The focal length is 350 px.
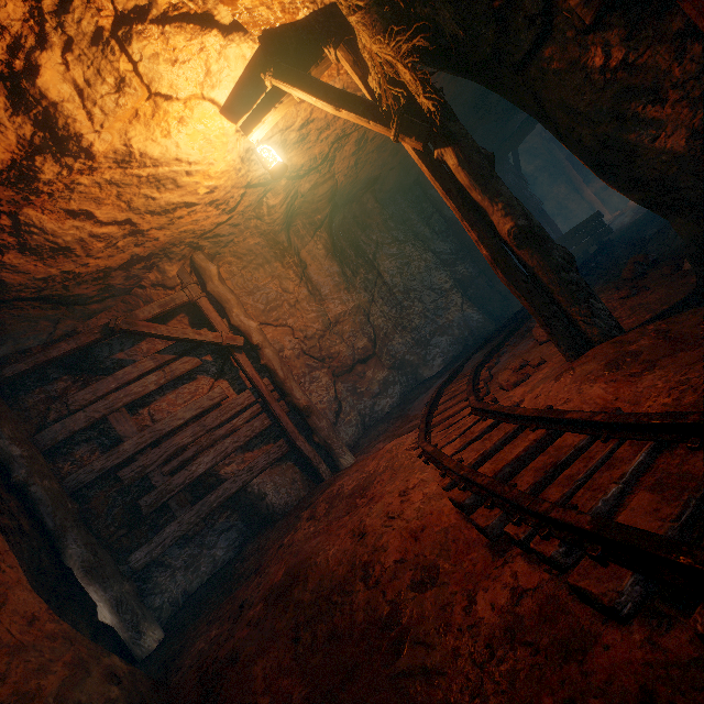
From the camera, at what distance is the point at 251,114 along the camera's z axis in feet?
13.0

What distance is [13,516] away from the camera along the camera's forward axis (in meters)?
4.05

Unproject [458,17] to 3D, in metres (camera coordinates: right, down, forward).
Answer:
(0.79, -2.49, 2.62)

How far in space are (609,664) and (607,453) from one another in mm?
1086

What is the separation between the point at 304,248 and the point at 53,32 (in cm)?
514

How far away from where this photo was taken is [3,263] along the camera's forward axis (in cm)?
389

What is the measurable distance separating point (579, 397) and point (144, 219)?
5.42 m

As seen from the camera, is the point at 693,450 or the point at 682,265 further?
the point at 682,265

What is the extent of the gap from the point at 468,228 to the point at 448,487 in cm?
245

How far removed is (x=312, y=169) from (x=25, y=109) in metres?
4.11

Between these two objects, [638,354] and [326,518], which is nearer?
[638,354]

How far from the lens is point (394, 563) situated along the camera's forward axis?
2420mm

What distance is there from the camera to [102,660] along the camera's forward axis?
2705 mm

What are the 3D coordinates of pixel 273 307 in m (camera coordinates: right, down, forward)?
(-1.60, -0.91, 7.16)

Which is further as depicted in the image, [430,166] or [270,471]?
[270,471]

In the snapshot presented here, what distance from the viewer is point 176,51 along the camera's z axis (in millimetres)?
3160

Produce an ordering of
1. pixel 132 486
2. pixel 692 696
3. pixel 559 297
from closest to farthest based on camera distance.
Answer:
pixel 692 696
pixel 559 297
pixel 132 486

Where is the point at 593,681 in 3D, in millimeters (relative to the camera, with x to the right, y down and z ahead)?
(775, 1057, 1130)

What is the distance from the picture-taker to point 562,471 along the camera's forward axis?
214 centimetres

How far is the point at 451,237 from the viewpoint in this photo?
10.1m

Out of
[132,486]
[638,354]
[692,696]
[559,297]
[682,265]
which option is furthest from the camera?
[132,486]

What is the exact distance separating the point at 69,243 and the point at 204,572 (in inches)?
198

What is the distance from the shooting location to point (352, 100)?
11.4 feet
